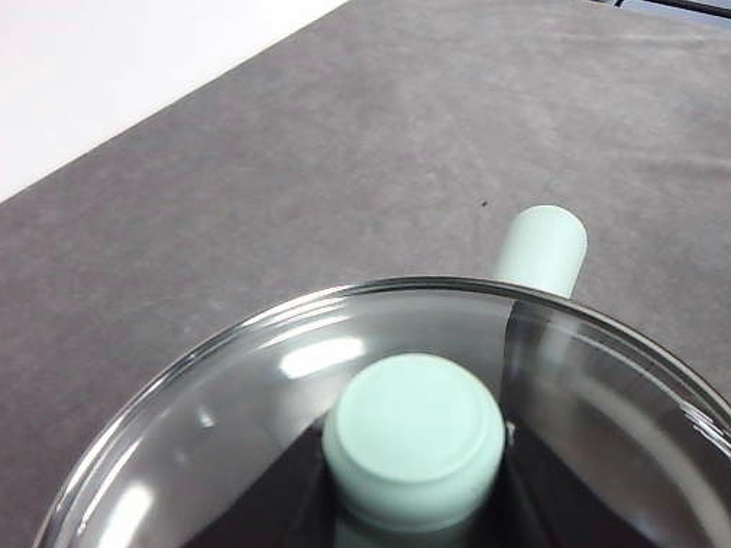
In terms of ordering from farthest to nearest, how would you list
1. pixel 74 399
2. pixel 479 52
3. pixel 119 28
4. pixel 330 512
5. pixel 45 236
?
pixel 479 52 → pixel 119 28 → pixel 45 236 → pixel 74 399 → pixel 330 512

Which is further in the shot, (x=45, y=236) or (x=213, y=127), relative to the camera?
(x=213, y=127)

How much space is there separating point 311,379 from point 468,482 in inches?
3.58

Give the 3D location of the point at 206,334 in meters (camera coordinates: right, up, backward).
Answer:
(-0.089, -0.034, -0.380)

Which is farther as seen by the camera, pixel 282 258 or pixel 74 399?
pixel 282 258

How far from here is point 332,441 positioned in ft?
0.33

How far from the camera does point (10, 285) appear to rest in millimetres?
418

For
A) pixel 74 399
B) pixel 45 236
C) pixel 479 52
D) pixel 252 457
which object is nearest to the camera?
pixel 252 457

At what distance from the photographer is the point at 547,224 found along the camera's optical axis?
9.63 inches

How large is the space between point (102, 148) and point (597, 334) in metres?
0.45

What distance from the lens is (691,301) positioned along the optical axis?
1.235 feet

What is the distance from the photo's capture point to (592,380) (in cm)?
17.5

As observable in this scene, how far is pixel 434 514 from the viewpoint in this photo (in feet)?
0.34

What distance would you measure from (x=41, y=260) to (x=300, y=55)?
30.9cm

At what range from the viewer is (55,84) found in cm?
48.2

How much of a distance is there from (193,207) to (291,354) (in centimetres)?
30.1

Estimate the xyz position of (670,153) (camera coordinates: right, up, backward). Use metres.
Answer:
(0.230, 0.091, -0.483)

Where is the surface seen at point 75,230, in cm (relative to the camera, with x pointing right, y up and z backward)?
(-19.0, 2.9, -45.3)

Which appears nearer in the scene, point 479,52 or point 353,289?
point 353,289

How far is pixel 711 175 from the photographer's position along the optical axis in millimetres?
461

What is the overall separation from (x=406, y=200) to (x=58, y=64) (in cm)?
25.9

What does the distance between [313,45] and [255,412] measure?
524mm

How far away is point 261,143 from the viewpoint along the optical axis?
0.52m
